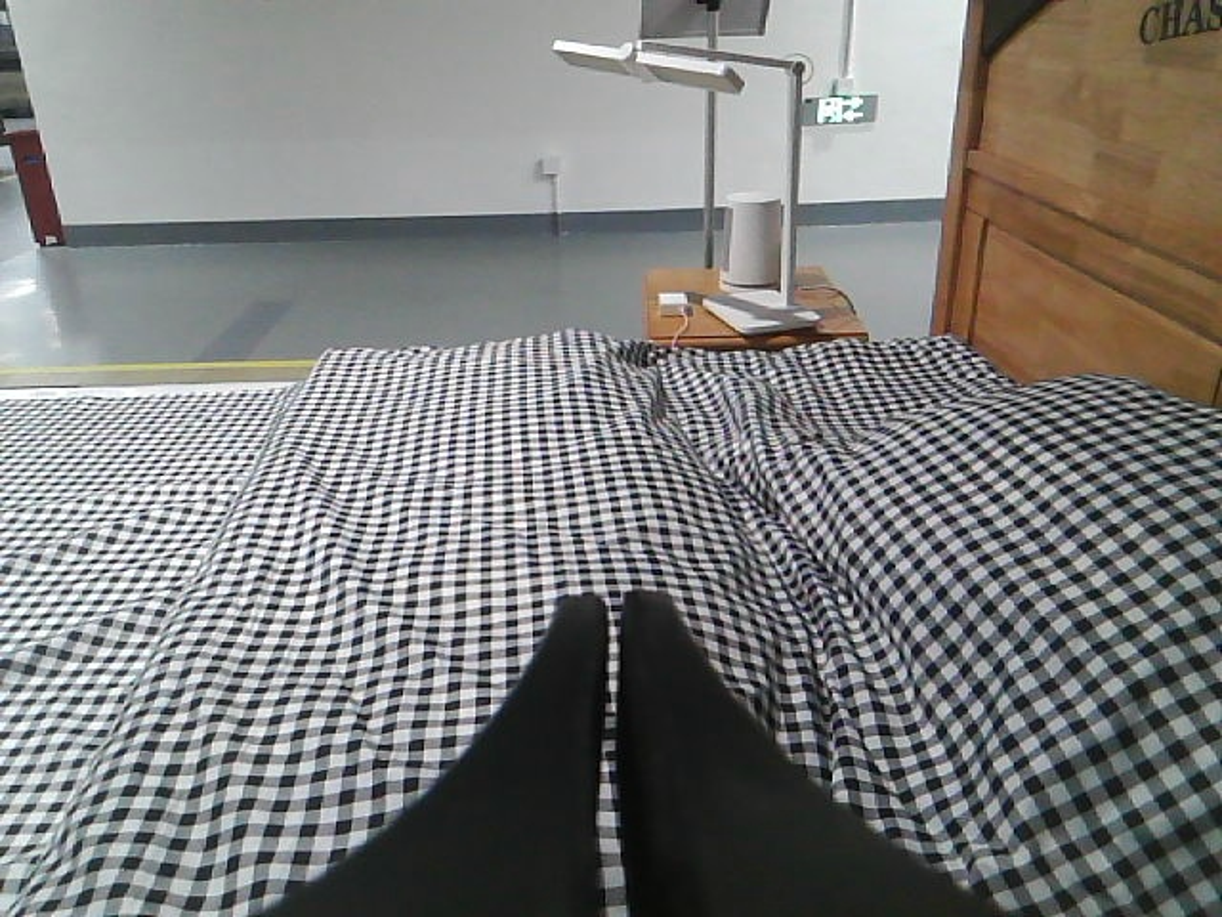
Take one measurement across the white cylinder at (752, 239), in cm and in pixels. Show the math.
True span ~ 18.7 cm
Endpoints: (750, 286), (755, 192)
Span in the image = sqrt((755 - 750)**2 + (286 - 192)**2) = 94 px
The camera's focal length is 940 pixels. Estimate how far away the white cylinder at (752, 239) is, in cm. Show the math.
Depth = focal length * true span / span in the image = 940 * 18.7 / 94 = 187.0 cm
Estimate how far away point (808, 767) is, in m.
0.682
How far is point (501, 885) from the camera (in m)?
0.061
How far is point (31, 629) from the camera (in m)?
0.933
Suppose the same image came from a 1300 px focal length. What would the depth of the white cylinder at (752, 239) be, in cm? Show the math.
Depth = focal length * true span / span in the image = 1300 * 18.7 / 94 = 258.6 cm
